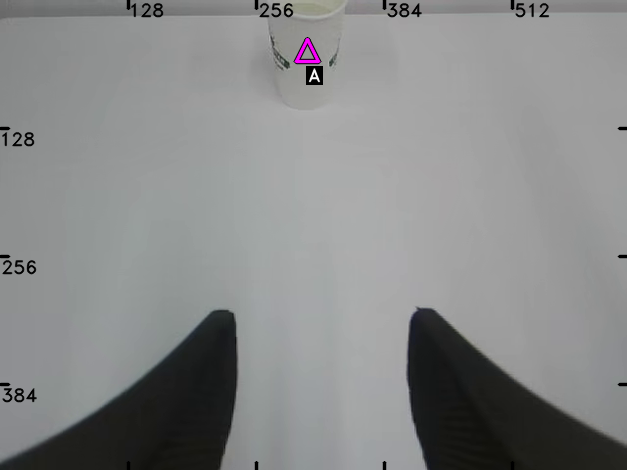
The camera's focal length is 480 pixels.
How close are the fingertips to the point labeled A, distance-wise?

About 0.376 meters.

